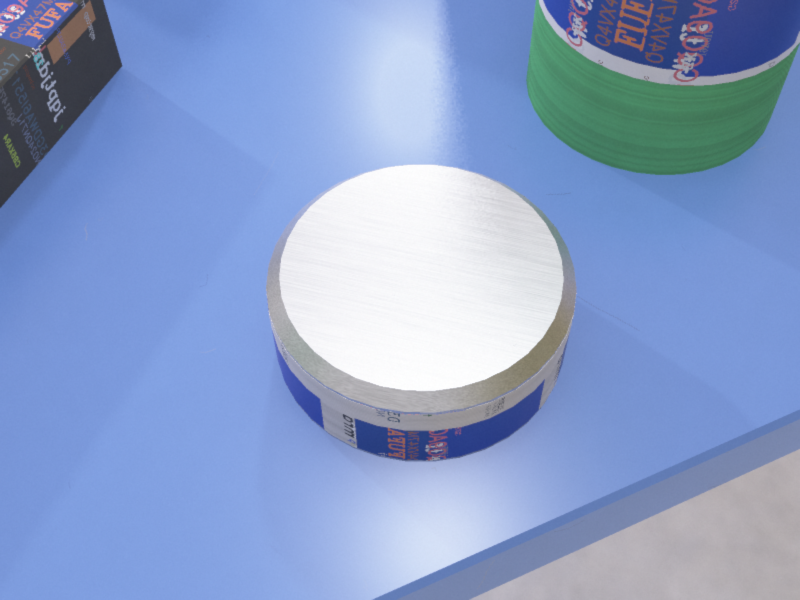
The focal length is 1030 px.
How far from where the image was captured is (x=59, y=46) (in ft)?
1.116

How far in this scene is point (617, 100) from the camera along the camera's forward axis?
326 mm

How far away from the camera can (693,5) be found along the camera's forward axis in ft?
0.952

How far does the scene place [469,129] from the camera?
0.359 metres

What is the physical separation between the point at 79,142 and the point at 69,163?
10 mm

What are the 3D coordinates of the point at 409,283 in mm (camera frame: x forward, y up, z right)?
(277, 4, 3)

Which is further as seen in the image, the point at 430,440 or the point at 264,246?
the point at 264,246

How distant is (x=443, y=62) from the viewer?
380 mm

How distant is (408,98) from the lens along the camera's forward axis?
369mm

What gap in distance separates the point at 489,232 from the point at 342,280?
0.143 ft

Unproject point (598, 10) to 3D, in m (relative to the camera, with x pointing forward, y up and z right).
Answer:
(0.306, 0.086, 0.059)

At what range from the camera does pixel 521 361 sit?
0.263 meters

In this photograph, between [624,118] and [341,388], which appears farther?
[624,118]

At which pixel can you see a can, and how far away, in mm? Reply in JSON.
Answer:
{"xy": [420, 311], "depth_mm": 271}

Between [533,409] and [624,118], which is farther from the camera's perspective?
[624,118]

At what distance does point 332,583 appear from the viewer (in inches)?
10.41

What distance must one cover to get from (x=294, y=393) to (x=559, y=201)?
114 mm

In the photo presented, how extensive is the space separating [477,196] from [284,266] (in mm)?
59
